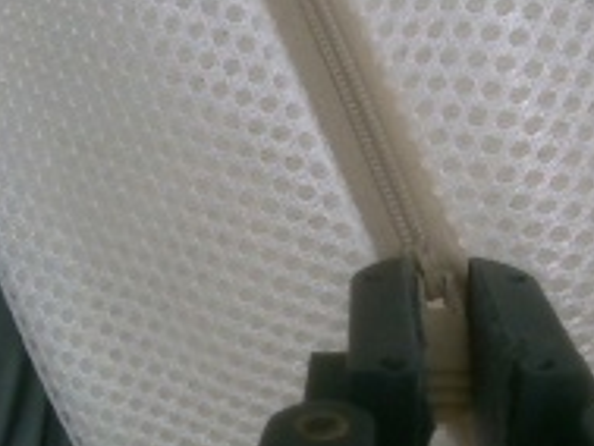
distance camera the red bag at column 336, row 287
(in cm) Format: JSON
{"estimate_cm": null}
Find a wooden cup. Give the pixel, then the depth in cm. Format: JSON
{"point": null, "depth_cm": null}
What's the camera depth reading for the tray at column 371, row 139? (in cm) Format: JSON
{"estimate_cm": null}
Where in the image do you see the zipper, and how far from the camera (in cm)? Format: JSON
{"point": [337, 64], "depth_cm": 10.0}
